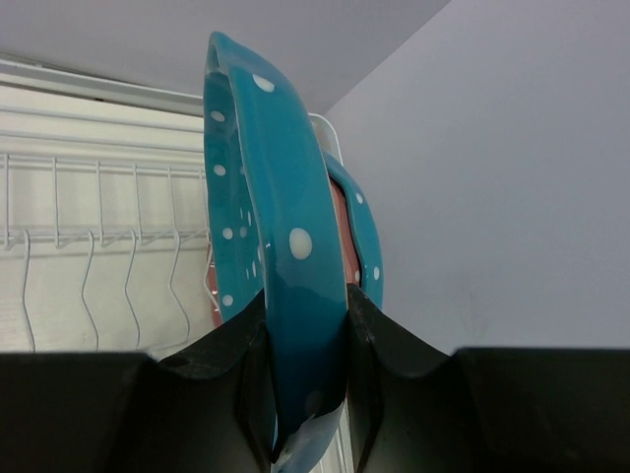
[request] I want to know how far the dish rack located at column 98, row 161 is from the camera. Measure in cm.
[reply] 34
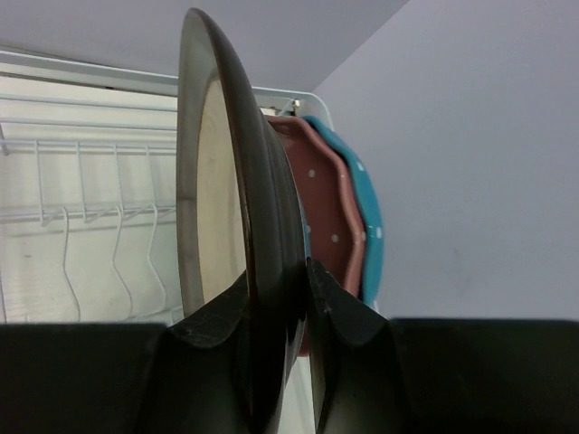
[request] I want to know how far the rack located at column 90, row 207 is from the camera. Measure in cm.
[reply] 33
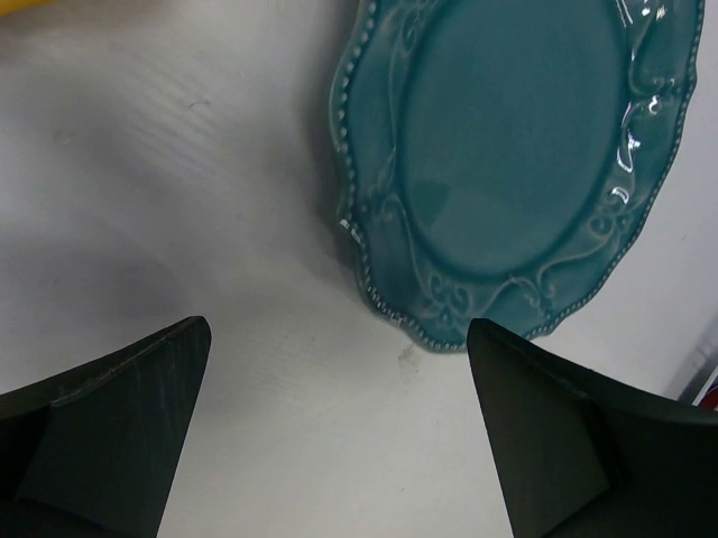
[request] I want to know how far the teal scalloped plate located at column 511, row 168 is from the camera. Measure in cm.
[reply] 19
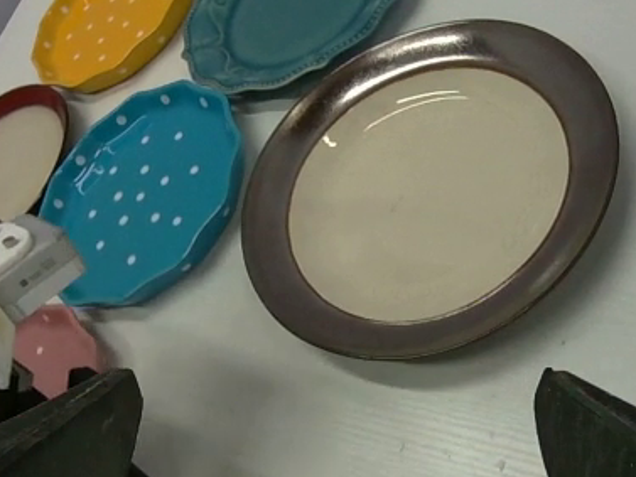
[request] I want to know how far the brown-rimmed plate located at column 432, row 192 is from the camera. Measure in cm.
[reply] 39
